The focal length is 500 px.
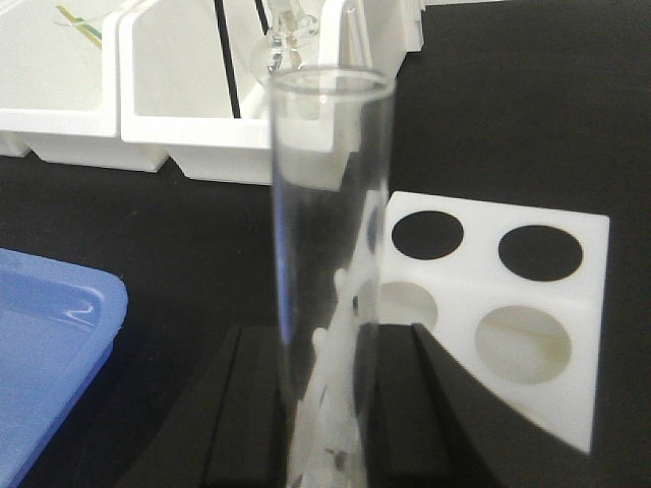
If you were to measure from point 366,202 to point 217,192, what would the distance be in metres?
0.279

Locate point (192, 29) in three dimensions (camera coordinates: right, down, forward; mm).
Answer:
(-96, -143, 359)

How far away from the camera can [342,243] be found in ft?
0.274

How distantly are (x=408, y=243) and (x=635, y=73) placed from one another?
0.686ft

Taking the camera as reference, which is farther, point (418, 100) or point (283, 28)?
point (418, 100)

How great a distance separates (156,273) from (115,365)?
6.0 cm

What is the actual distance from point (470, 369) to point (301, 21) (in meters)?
0.252

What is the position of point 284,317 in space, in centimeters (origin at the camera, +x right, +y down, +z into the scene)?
(-0.7, 1.5, 8.4)

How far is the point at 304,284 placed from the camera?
8.3 cm

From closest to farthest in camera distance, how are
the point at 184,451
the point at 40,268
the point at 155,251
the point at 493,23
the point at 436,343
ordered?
the point at 184,451, the point at 436,343, the point at 40,268, the point at 155,251, the point at 493,23

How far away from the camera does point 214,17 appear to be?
376 mm

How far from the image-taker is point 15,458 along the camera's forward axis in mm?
210

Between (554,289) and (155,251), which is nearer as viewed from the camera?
(554,289)

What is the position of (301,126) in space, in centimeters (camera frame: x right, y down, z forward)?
(-0.5, -1.8, 9.0)

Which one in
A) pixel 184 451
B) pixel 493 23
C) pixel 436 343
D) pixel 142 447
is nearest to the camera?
pixel 184 451

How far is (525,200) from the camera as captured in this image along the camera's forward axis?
0.290 metres

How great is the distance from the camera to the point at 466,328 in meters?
0.241

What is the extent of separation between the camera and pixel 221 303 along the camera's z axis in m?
0.283

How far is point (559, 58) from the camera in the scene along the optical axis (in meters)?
0.374

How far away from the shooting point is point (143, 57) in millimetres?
324

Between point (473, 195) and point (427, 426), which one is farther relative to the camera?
point (473, 195)

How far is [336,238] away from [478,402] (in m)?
0.034

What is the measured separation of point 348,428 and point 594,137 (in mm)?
289
